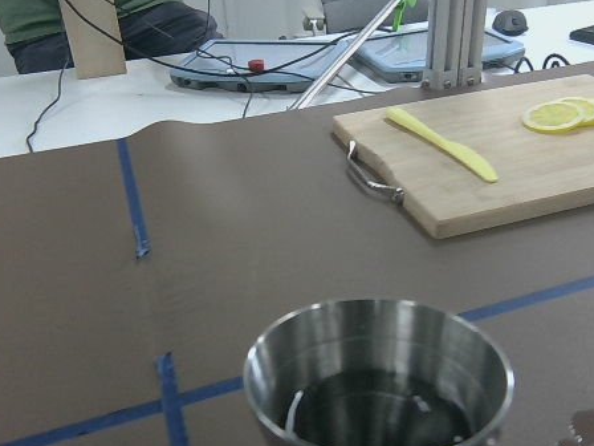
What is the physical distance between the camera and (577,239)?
45.5 cm

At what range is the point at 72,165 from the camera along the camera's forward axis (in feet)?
2.033

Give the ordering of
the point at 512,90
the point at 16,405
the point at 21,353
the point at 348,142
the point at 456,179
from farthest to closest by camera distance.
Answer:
the point at 512,90 → the point at 348,142 → the point at 456,179 → the point at 21,353 → the point at 16,405

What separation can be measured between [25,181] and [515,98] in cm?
51.0

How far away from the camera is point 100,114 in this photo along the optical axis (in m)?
1.029

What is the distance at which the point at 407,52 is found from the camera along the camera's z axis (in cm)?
115.3

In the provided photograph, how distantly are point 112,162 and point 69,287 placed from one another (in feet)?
0.681

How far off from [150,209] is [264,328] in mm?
193

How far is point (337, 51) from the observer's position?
1.162 metres

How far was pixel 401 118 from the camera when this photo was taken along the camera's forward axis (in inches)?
24.32

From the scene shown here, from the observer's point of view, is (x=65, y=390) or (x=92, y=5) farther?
(x=92, y=5)

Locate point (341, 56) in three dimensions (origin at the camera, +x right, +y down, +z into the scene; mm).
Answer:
(78, -293, 1088)

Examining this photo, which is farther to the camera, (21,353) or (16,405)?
(21,353)

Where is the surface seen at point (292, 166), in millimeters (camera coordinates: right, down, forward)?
(-4, -54, 590)

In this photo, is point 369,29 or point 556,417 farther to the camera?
point 369,29

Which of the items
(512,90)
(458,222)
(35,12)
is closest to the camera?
(458,222)

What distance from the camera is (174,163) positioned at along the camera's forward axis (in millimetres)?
609

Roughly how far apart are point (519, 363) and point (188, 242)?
26.1 centimetres

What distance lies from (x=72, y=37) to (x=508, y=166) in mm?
924

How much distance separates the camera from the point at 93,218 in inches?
20.71

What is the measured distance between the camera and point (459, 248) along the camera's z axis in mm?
454

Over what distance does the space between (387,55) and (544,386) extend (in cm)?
91.1

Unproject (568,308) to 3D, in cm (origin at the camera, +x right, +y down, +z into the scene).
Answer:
(17.4, 5.5, 38.9)
